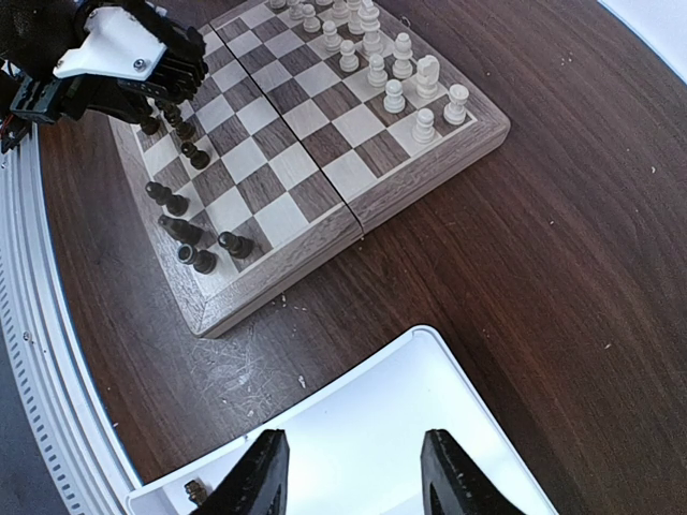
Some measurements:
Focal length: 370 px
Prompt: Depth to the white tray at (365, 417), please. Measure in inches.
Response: 9.2 inches

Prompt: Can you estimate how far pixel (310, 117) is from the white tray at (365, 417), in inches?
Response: 8.9 inches

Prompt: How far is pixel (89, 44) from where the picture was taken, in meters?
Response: 0.150 meters

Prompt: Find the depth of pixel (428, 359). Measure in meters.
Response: 0.238 meters

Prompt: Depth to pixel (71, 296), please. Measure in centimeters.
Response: 28.9 centimeters

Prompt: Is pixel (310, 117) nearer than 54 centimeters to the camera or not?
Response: Yes

